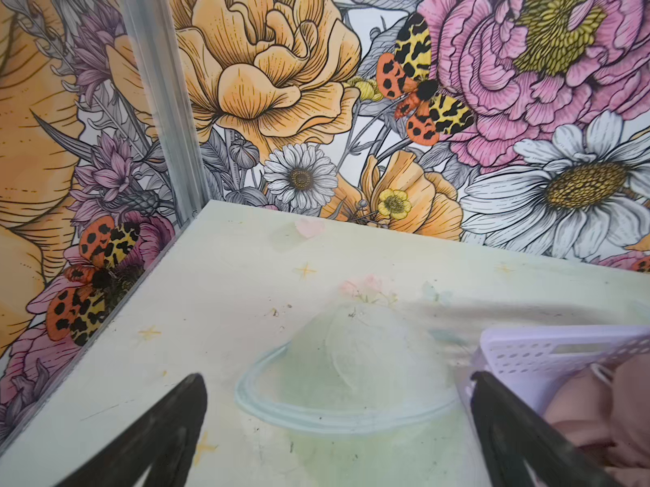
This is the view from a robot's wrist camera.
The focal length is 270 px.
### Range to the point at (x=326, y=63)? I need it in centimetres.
Approx. 36.0 centimetres

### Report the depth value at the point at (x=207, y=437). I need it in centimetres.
Approx. 25.9 centimetres

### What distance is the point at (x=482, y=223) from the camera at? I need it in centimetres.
Approx. 46.8 centimetres

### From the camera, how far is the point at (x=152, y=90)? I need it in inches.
Approx. 15.1 inches

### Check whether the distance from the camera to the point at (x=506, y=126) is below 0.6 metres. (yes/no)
Yes

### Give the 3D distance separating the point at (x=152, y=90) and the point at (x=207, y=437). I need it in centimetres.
Approx. 40.2 centimetres

